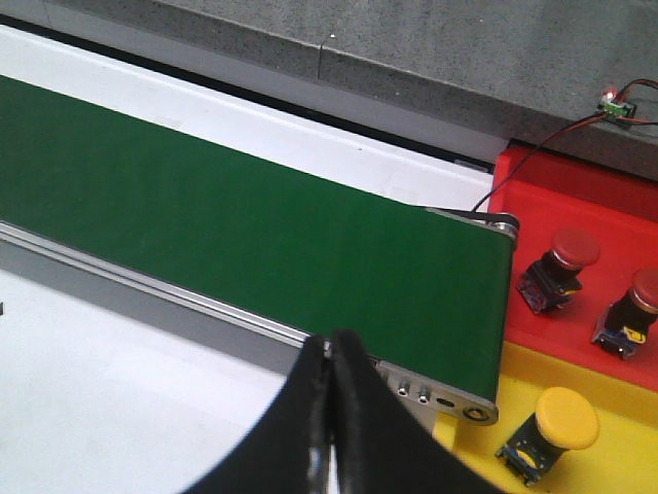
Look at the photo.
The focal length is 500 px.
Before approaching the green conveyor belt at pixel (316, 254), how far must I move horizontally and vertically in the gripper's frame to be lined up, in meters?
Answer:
left by 0.012 and down by 0.077
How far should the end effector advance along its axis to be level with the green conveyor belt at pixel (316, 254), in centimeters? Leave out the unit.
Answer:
25.4
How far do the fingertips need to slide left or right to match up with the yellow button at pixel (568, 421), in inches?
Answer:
right by 5.6
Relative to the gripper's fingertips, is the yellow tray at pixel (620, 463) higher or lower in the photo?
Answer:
Lower.
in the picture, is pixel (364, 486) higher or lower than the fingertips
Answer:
Lower.
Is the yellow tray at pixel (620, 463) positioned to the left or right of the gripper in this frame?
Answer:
right
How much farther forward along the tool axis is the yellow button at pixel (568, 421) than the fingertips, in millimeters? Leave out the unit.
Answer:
152
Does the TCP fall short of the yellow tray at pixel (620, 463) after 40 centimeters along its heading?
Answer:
No.
